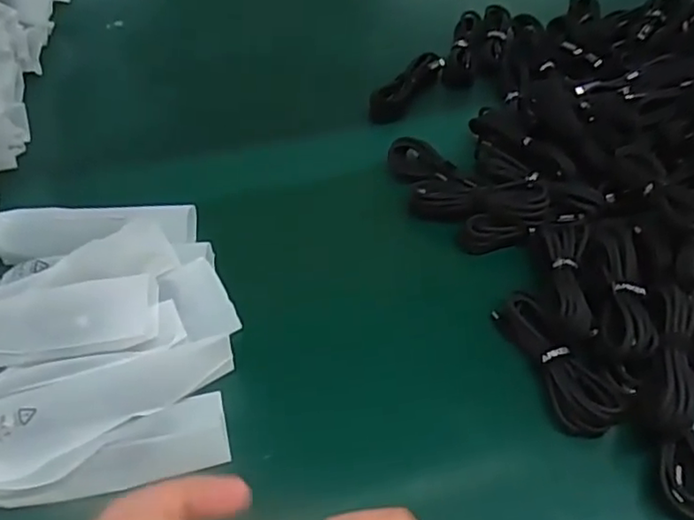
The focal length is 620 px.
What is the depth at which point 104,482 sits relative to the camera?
371mm

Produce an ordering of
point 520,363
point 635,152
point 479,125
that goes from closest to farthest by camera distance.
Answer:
point 520,363 → point 635,152 → point 479,125

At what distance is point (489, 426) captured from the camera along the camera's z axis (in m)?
0.420

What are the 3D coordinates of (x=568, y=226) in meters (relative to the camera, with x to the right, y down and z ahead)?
(0.171, -0.026, 0.481)

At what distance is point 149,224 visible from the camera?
0.458 m

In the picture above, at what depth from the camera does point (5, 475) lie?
1.163ft

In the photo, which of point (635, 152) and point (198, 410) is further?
point (635, 152)

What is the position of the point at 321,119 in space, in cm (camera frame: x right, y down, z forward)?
(-2.6, -14.2, 63.1)

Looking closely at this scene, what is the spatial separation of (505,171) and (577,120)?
0.082 m

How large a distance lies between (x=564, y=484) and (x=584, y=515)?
2.0 cm

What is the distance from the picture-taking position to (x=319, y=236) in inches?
20.99

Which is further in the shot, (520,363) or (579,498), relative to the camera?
(520,363)

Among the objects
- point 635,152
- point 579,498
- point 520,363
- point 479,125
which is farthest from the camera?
point 479,125

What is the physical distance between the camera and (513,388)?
42.8cm

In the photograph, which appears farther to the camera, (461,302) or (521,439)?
(461,302)

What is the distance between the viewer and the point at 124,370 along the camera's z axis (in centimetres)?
38.9

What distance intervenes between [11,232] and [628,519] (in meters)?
0.477

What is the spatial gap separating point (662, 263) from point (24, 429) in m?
0.446

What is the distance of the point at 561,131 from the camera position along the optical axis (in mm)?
563

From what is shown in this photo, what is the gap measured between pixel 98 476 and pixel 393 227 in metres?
0.290

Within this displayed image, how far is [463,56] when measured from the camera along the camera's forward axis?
0.663 m

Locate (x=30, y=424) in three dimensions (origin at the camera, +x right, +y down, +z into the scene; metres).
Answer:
(-0.188, 0.097, 0.369)

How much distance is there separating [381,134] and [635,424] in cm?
35.0
